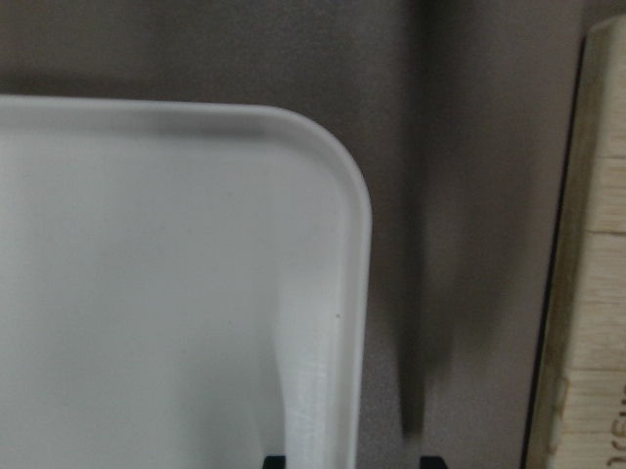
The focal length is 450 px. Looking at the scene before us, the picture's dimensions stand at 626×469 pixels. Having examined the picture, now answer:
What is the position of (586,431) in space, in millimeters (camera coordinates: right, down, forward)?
(91, 66, 150)

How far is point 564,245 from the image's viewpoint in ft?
0.486

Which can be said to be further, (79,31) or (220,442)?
(220,442)

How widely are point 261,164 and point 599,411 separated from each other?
13.8cm

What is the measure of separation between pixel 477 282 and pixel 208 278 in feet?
0.304

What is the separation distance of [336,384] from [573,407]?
3.09 inches

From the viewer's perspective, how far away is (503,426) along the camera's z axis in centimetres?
16.6

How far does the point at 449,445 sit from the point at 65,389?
5.52 inches

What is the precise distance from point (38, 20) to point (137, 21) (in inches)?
1.20

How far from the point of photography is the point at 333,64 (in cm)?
14.4

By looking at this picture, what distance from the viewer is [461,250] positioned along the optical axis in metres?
0.155

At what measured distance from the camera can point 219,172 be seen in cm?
14.9

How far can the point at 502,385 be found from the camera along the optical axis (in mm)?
164

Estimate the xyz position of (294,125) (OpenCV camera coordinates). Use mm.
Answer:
(-6, -35, 147)

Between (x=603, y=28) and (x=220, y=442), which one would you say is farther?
(x=220, y=442)

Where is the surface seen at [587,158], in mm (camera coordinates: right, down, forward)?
(84, -23, 139)

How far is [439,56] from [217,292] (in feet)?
0.350

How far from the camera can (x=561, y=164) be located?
15.1cm

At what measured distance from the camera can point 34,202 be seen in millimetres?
149

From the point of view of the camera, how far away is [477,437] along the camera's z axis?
0.167 metres
